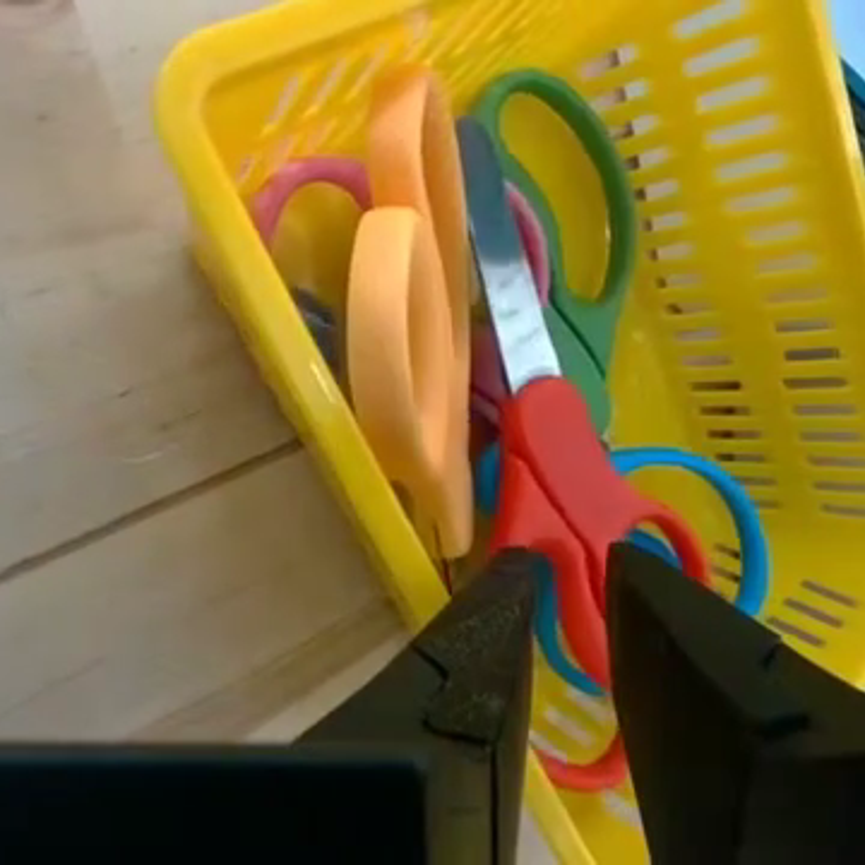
If you stood beside the camera facing the same way as the lens, which side is the yellow tray at (777, 313) on, right or left? Right
Ignoring the half of the frame that the part of the yellow tray at (777, 313) is in, which half remains to look at, right or left? Left
